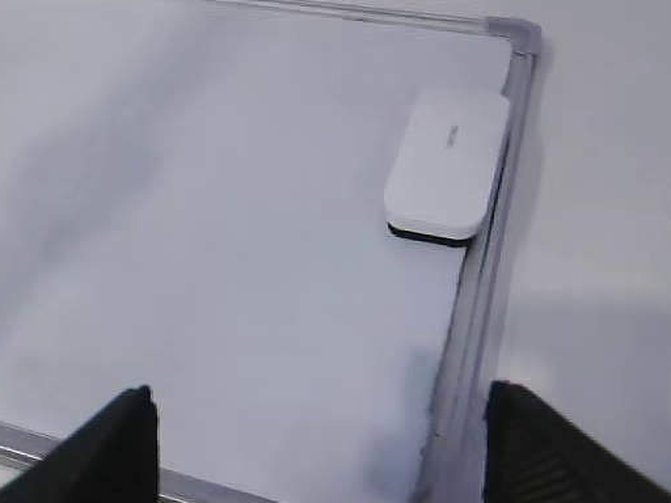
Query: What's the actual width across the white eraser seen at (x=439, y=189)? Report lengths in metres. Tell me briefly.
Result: Measured across, the white eraser seen at (x=439, y=189) comes to 0.062m.
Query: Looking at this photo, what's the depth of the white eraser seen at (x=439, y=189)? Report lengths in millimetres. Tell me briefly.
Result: In camera coordinates, the white eraser seen at (x=439, y=189) has a depth of 391mm.
